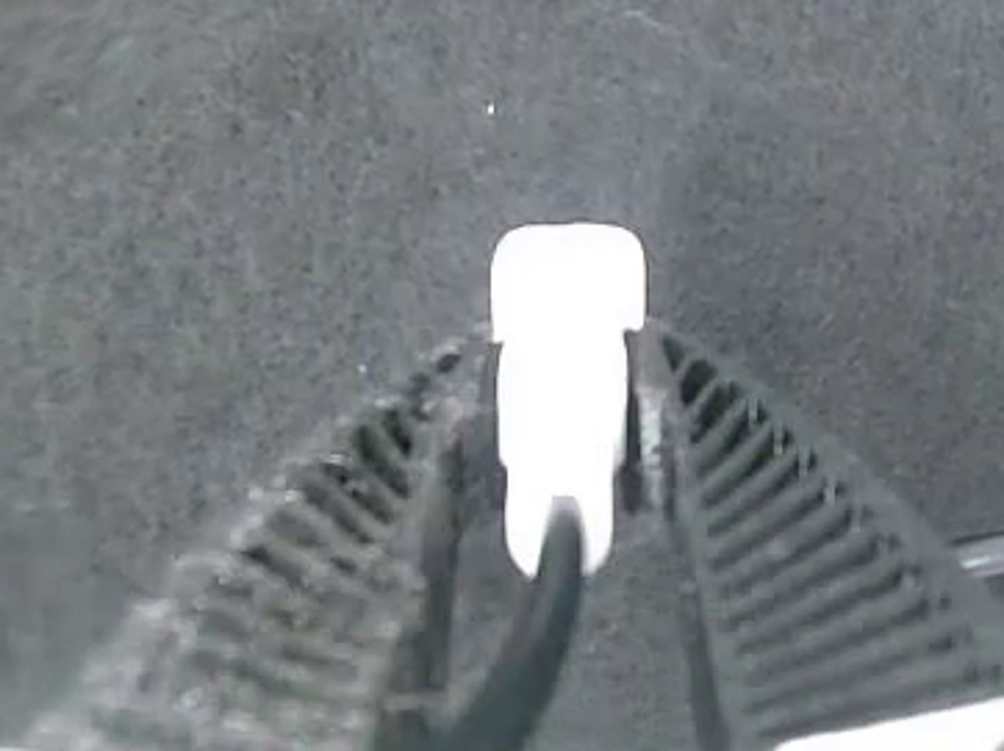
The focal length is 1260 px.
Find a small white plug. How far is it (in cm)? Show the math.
Pixel: (567, 336)
Endpoints: (497, 399), (628, 399)
Apparent size = 628 - 497 = 131 px
Real size: about 1.3 cm
Distance from the camera = focal length * real size / apparent size = 1260 * 1.3 / 131 = 12.5 cm
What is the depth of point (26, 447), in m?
0.156
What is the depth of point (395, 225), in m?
0.163
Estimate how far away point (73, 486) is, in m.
0.156
